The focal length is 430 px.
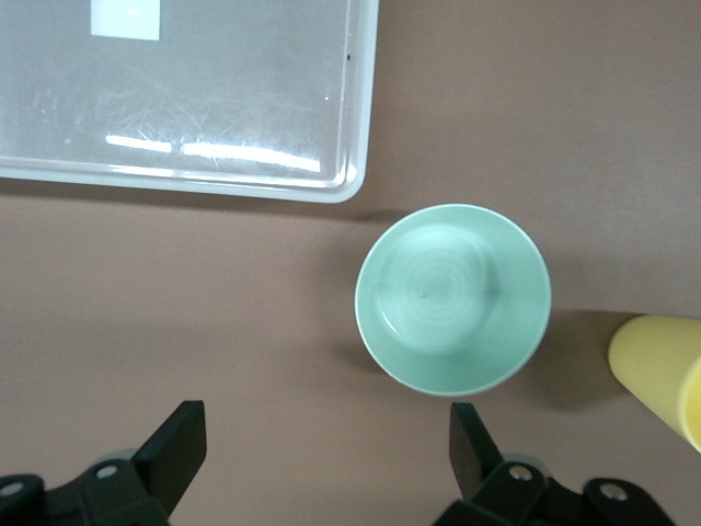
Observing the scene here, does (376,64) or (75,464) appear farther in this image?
(75,464)

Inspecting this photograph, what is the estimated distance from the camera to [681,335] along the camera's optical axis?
25.1 cm

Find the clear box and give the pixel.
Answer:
(219, 186)

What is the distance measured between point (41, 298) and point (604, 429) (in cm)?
42.1

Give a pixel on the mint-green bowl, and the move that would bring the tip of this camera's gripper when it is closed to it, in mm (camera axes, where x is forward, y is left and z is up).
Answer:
(454, 299), offset (137, -81, 40)

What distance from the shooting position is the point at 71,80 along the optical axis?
11.09 inches

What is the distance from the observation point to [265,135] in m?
0.287

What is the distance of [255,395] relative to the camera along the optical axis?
1.012 ft

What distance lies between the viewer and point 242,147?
0.288 m

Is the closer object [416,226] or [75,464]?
[416,226]

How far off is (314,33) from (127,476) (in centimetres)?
27.3

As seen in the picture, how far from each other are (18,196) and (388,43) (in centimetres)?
27.4

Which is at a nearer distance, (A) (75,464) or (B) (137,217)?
(B) (137,217)

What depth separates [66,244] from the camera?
29.4 cm

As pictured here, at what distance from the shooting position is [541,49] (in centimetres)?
28.2

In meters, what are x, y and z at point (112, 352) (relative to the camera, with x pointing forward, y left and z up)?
(0.303, 0.174, -0.061)

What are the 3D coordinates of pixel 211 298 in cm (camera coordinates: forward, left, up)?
(30.0, 10.1, -2.2)

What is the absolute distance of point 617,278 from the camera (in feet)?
0.990

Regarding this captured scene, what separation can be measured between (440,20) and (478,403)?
269mm

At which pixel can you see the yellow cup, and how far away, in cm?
(657, 368), 25.1 cm
